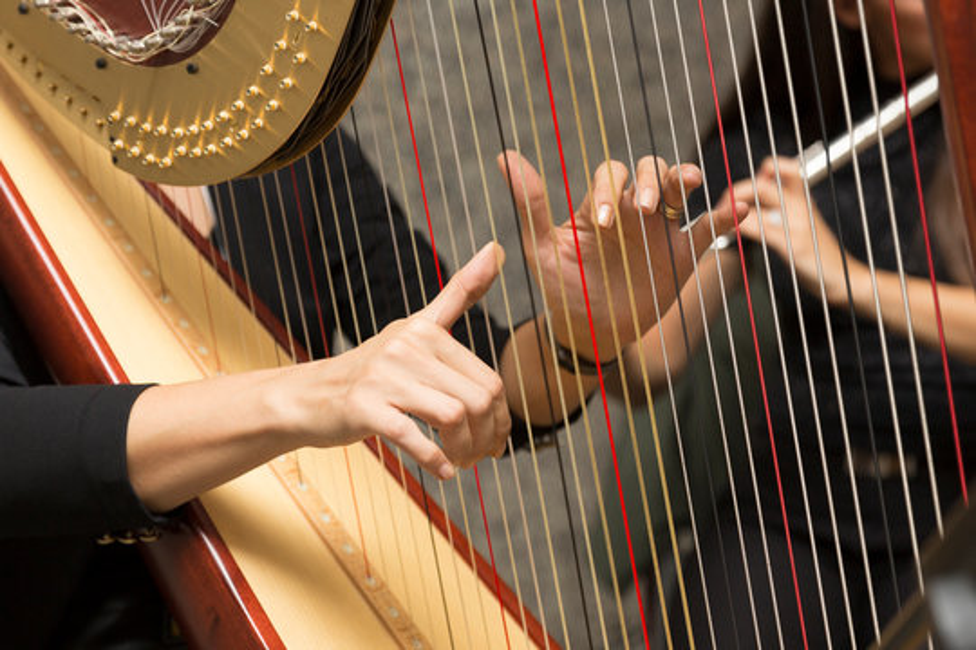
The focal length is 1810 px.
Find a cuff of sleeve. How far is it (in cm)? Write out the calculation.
Location: (114, 459)
Edge pixels: (102, 390), (125, 528)
Size in pixels = √((125 - 102)² + (528 - 390)²) = 140 px
Actual size ≈ 10.0 cm
Depth = focal length · actual size / size in pixels = 1810 · 10.0 / 140 = 129.3 cm
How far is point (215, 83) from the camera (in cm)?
128.6
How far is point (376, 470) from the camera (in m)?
1.503
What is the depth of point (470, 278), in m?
1.208
